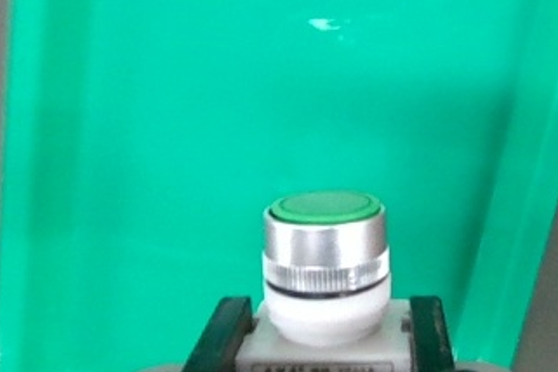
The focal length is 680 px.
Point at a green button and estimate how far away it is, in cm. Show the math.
Location: (339, 205)
Edges: (270, 207), (381, 207)
Apparent span = 381 − 270 = 111 px
Real span ≈ 2.4 cm
Depth = focal length × real span / apparent span = 680 × 2.4 / 111 = 14.7 cm
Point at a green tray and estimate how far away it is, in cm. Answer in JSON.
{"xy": [258, 16], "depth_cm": 32.8}
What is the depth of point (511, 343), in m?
0.34
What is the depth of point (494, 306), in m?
0.34
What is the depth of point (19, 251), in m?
0.33
